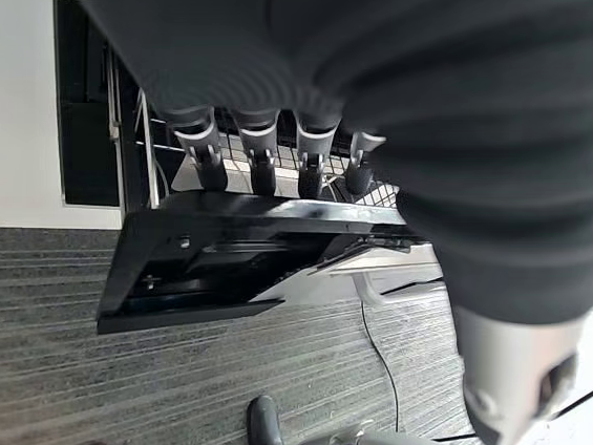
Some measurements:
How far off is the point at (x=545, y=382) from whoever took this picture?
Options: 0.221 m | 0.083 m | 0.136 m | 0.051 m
0.083 m
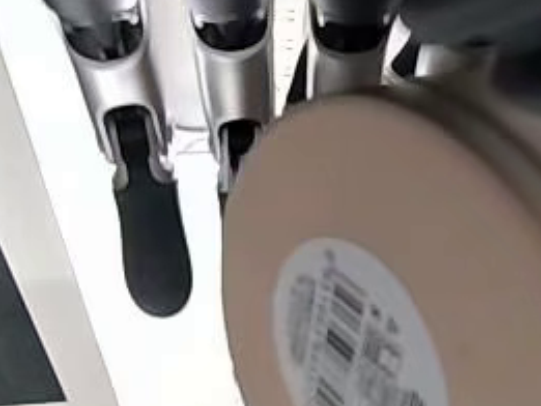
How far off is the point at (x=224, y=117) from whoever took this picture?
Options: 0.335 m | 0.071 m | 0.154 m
0.154 m
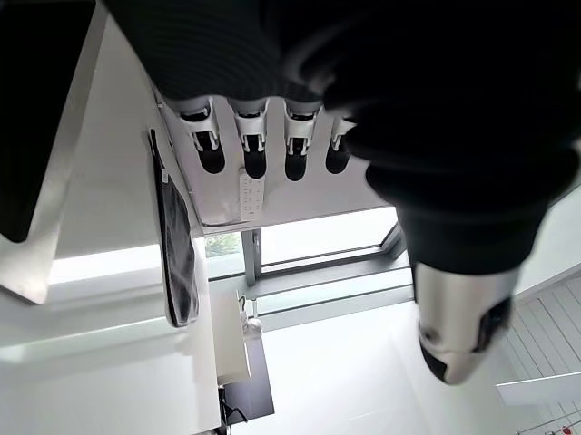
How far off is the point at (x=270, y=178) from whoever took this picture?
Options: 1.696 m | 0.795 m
0.795 m
